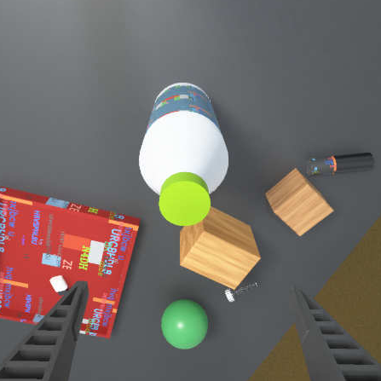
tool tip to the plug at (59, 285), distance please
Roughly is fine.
Distance from the claw tips to the plug at (59, 285) is estimated at 39cm.
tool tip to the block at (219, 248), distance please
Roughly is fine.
Distance from the claw tips to the block at (219, 248) is estimated at 25cm.
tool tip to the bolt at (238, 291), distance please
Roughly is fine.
Distance from the claw tips to the bolt at (238, 291) is estimated at 37cm.
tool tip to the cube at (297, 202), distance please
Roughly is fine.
Distance from the claw tips to the cube at (297, 202) is estimated at 27cm.
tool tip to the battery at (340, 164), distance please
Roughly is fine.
Distance from the claw tips to the battery at (340, 164) is estimated at 32cm.
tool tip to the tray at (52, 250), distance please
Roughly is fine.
Distance from the claw tips to the tray at (52, 250) is estimated at 37cm.
